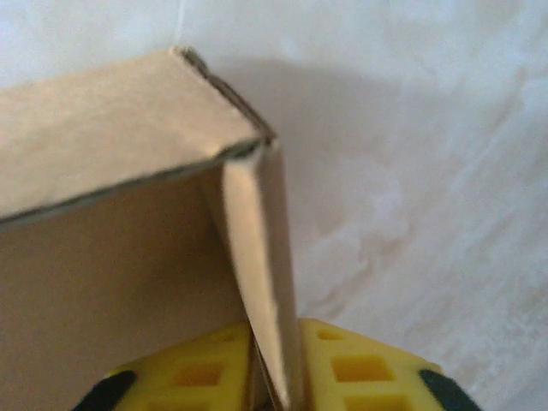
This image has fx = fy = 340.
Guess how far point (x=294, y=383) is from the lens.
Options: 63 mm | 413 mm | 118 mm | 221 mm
63 mm

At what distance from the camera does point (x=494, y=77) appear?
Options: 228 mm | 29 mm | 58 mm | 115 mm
115 mm

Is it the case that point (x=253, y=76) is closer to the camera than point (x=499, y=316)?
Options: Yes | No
Yes

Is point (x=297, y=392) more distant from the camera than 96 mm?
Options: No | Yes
No

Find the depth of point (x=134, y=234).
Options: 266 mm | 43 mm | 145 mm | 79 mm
79 mm

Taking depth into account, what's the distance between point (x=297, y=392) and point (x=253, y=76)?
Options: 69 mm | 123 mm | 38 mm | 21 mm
69 mm

